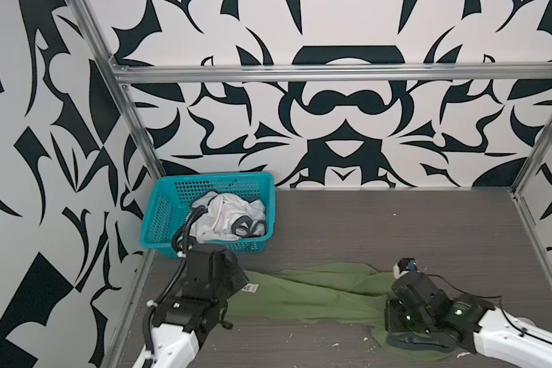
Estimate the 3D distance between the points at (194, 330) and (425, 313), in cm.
36.6
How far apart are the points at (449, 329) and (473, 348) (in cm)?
4.4
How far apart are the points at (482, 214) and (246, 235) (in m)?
0.760
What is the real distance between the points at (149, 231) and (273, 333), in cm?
43.9
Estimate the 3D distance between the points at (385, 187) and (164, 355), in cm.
94.2
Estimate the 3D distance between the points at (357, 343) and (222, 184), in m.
0.708
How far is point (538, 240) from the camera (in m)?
1.169
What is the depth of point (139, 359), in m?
0.490
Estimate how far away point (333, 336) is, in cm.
91.1
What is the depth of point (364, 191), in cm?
127.2
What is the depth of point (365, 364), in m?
0.870
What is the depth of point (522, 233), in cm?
113.8
